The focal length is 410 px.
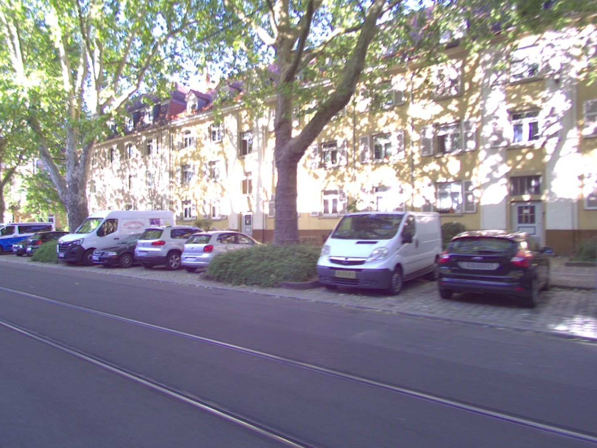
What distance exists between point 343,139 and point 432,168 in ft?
18.4

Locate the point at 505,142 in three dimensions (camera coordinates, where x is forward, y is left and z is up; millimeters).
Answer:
(20010, -9392, 3645)

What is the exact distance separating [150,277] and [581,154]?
18163 millimetres

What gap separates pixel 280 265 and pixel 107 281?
19.8ft

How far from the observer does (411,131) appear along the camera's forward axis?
74.3 feet

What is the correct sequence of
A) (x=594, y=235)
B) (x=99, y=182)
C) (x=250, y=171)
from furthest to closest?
(x=99, y=182)
(x=250, y=171)
(x=594, y=235)

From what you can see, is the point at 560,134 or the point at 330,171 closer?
the point at 560,134

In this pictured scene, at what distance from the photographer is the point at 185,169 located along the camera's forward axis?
3417 cm

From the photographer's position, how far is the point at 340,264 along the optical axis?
31.6 feet

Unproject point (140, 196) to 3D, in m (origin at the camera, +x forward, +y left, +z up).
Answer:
(36.84, 14.62, 2.47)

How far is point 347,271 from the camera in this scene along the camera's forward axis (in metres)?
9.48

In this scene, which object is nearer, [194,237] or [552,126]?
[194,237]

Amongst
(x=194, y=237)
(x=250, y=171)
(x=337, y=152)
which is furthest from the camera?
(x=250, y=171)

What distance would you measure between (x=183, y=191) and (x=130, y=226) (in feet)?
51.5

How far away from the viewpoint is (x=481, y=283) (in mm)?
8412

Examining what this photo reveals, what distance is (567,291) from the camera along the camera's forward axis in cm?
1076

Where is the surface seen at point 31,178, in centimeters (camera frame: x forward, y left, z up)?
(4575, 3162, 516)

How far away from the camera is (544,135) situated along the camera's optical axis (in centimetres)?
1918

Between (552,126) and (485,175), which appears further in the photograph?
(485,175)

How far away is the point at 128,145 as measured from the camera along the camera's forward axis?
38.1 m

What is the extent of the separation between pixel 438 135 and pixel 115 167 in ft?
101

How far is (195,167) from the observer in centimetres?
3271

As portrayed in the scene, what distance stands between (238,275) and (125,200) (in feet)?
103
